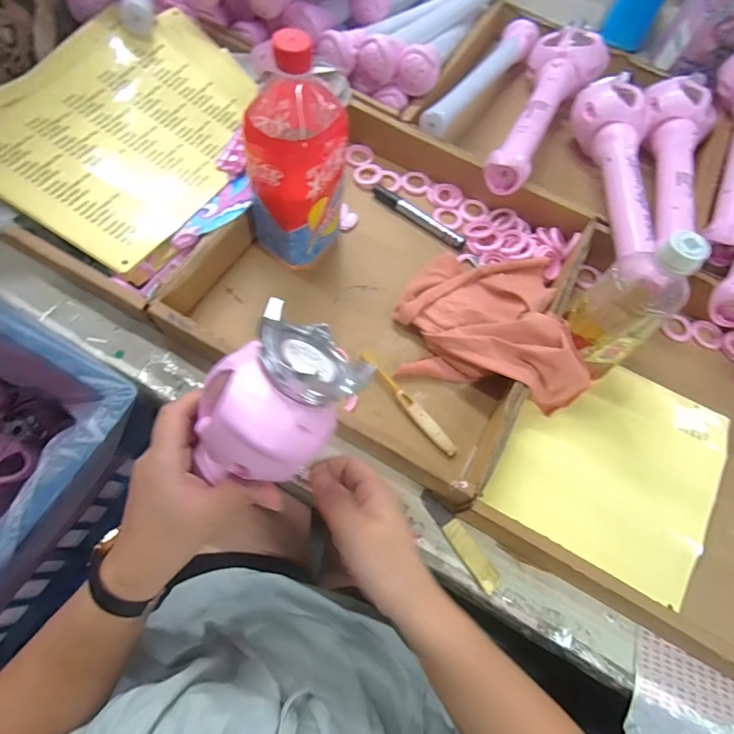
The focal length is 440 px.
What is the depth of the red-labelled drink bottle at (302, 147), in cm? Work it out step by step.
Edge pixels: (295, 28), (295, 267)
True size across the view ≈ 23.2 cm
Apparent size = 267 - 28 = 239 px
Depth = focal length × true size / apparent size = 440 × 23.2 / 239 = 42.7 cm
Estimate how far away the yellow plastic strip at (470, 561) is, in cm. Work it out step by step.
Edge pixels: (447, 522), (496, 590)
True size across the view ≈ 7.7 cm
Apparent size = √((496 - 447)² + (590 - 522)²) = 84 px
Depth = focal length × true size / apparent size = 440 × 7.7 / 84 = 40.3 cm
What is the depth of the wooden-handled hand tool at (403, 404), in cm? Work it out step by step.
Edge pixels: (361, 354), (455, 456)
True size across the view ≈ 14.1 cm
Apparent size = √((455 - 361)² + (456 - 354)²) = 139 px
Depth = focal length × true size / apparent size = 440 × 14.1 / 139 = 44.6 cm
